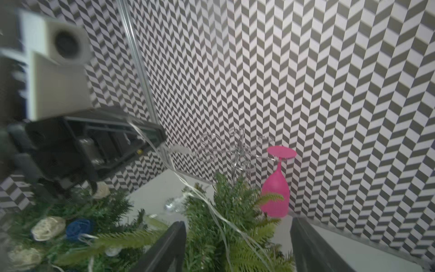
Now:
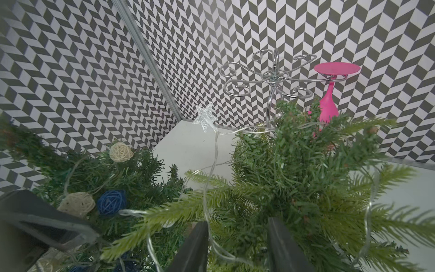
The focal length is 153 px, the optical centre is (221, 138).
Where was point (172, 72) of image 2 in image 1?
[170, 128]
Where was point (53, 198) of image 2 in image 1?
[31, 219]
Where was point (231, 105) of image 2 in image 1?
[214, 164]
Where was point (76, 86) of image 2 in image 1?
hidden
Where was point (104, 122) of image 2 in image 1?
hidden
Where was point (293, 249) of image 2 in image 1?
on the gripper
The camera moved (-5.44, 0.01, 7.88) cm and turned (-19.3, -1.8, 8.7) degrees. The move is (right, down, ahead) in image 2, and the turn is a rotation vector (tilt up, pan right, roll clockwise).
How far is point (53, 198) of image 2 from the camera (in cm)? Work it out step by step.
Same point in image 1: (31, 219)
Lens distortion: small, but non-square pixels can throw off triangulation
Depth ≈ 18.8 cm
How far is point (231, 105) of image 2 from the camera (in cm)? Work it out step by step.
Same point in image 1: (214, 164)
Lens distortion: small
With the camera's turn undone = (214, 164) rotated by (19.3, 1.8, -8.7) degrees = (219, 113)
Parallax in x = 219 - 231 = -12 px
Pixels from centre = 219 - 221 = -2 px
Depth = (focal length × move right - pixels from centre × move ahead) / parallax = (153 × (-5.44) - (-2) × 7.88) / (-12) = (-832.32 - (-15.76)) / (-12) = -816.56 / (-12) = 68.0 cm
